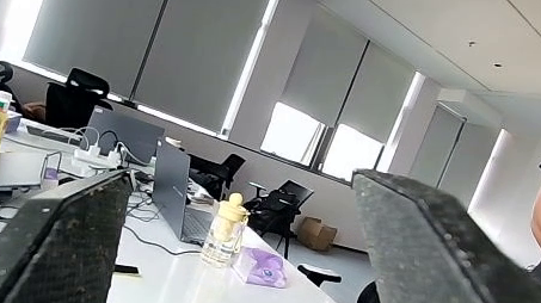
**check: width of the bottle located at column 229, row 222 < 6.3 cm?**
no

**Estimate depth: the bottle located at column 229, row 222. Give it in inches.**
35.5 in

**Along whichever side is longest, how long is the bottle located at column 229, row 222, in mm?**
188 mm

